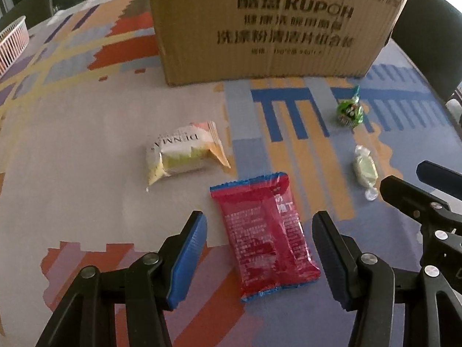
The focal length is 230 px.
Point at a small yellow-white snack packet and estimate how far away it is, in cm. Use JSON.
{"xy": [193, 145], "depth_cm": 14.6}
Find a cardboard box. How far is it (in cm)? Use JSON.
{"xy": [244, 1], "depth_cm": 14.1}
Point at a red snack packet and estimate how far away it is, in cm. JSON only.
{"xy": [261, 217], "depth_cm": 13.9}
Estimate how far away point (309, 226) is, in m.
0.154
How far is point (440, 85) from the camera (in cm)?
48.1
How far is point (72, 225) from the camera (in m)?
0.129
